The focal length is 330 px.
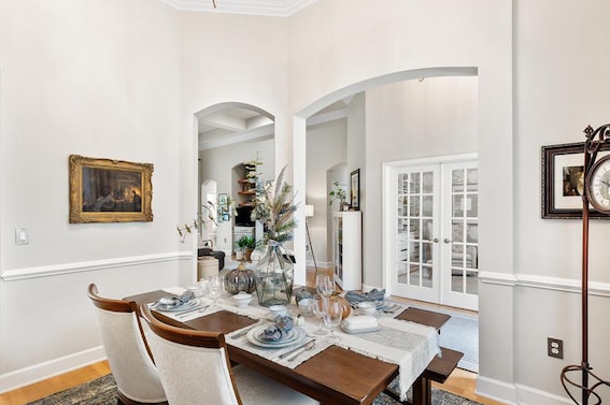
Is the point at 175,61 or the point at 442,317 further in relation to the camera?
the point at 175,61

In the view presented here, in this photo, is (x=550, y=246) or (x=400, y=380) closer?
(x=400, y=380)

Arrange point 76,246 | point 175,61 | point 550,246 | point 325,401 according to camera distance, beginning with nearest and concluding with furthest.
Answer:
point 325,401 < point 550,246 < point 76,246 < point 175,61

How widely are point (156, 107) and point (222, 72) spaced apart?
826 millimetres

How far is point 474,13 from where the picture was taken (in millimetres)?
2539

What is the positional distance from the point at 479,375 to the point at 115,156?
361 cm

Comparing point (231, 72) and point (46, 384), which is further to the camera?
point (231, 72)

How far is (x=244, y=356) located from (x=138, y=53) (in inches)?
125

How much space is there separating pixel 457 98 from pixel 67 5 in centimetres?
443

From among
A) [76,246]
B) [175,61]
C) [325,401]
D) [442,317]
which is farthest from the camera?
[175,61]

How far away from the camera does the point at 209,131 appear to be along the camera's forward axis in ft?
30.5

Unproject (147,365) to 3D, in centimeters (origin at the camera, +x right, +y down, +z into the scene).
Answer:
(-79, 83, 163)

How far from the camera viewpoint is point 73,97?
9.28 feet

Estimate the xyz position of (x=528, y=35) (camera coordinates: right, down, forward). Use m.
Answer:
(1.58, -1.18, 2.38)

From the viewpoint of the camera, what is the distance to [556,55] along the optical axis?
2.28 m

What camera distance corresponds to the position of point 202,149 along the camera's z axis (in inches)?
404

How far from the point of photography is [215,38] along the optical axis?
12.1 feet

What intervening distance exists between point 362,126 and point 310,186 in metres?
2.60

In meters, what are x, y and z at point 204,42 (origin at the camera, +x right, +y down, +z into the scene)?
(-1.11, -1.77, 3.66)

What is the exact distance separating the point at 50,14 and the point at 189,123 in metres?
1.41

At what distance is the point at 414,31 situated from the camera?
2826mm

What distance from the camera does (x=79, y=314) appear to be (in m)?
2.84

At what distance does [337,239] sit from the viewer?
21.2 ft
